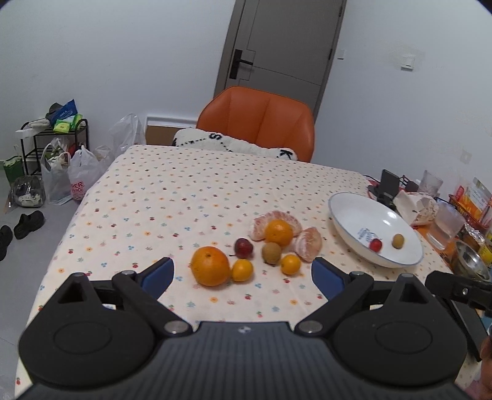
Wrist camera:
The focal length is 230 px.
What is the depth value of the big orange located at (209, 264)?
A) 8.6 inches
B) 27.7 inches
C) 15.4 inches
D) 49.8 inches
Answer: A
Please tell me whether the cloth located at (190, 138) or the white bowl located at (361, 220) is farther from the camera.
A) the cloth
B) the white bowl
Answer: A
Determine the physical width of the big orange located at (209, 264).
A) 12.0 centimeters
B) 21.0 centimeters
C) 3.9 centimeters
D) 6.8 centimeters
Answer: C
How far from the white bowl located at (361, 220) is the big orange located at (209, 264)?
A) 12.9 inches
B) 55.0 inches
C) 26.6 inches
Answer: A
